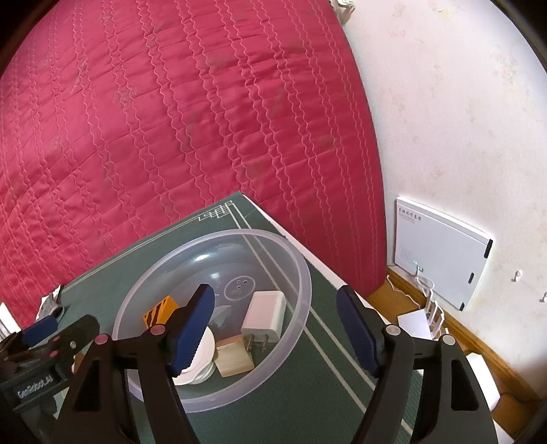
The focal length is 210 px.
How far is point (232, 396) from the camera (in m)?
0.10
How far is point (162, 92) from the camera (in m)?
0.35
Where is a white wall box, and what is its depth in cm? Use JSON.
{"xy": [441, 263], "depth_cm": 55.2}
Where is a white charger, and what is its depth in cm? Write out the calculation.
Pixel: (265, 313)
Edges: (246, 312), (283, 322)
Apparent span = √((283 − 246)² + (322 − 312)²) = 38 px
Actual span ≈ 3.1 cm
Depth = focal length × actual span / apparent span = 210 × 3.1 / 38 = 17.1 cm
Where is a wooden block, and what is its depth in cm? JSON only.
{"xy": [234, 355], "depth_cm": 14.0}
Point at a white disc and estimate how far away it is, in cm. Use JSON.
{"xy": [202, 365], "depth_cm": 12.9}
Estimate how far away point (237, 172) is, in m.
0.49
